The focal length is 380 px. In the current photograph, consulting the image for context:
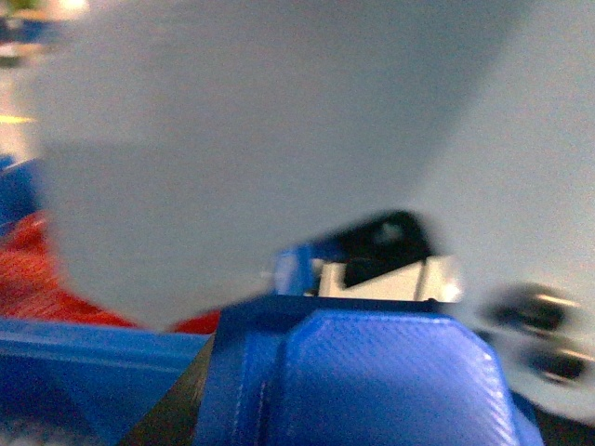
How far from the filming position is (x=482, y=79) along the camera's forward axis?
81 mm

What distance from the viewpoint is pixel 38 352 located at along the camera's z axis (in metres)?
0.245

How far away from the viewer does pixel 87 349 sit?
0.755ft

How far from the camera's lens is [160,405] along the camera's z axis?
0.071m

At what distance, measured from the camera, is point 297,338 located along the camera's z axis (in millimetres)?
57

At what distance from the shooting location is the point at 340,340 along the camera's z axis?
0.059m

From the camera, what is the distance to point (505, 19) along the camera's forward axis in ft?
0.245

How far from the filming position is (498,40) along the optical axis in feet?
0.248

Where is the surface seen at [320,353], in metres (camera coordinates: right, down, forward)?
(0.002, 0.019, 0.058)

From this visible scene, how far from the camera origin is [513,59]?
0.257 feet

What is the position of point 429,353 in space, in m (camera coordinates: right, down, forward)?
(0.019, 0.019, 0.059)
